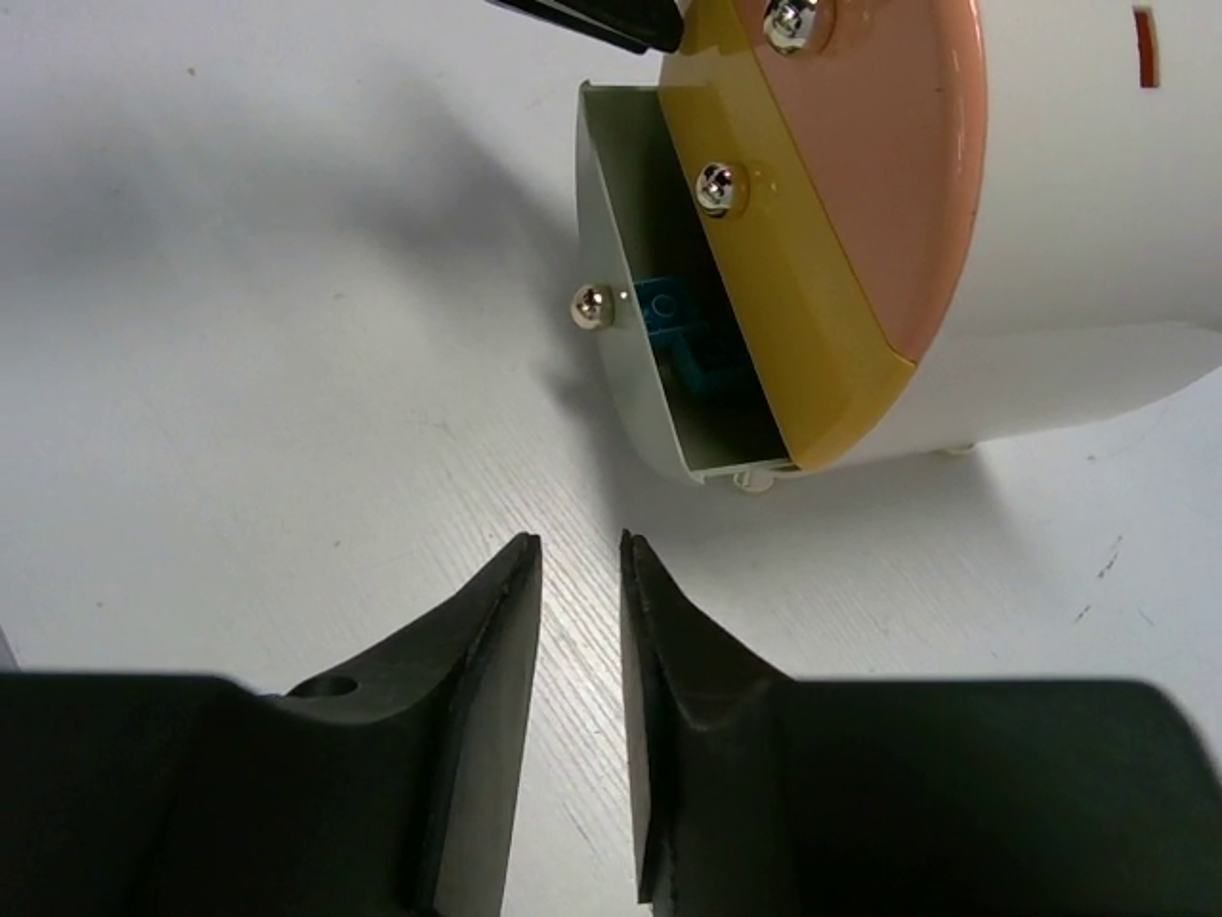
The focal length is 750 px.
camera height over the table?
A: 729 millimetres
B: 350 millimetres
B
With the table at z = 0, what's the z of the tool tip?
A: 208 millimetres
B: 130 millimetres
A
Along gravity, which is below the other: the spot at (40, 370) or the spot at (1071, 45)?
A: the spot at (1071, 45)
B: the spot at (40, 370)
B
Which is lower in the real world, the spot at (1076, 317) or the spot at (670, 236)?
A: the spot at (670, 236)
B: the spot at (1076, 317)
A
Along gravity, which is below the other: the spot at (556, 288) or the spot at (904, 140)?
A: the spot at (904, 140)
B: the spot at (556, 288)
B
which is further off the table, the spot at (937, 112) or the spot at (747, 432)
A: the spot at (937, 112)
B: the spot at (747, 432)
A
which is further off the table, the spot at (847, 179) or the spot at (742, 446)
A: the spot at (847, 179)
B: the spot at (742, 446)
A
